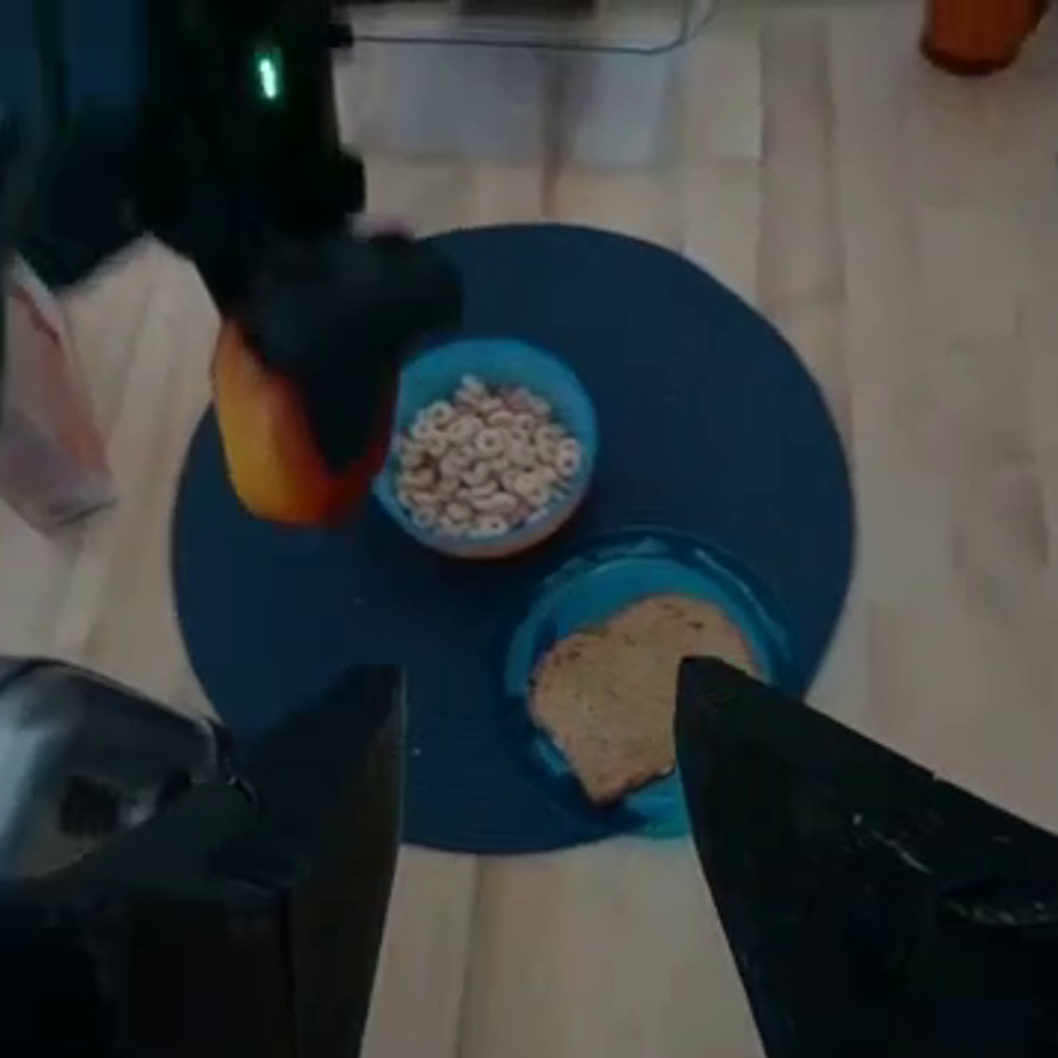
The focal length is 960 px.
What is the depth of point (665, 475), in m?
0.533
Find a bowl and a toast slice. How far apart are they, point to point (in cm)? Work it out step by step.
Bowl: pixel (505, 360), depth ≈ 52.2 cm
Toast slice: pixel (603, 680), depth ≈ 48.3 cm
Gap in the image plane ≈ 17.5 cm
Depth gap = 52.2 - 48.3 = 3.9 cm
Distance = sqrt(gap in the image plane^2 + depth gap^2) = sqrt(17.5^2 + 3.9^2) = 17.9 cm
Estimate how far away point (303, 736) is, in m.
0.083
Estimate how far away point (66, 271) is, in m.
0.279
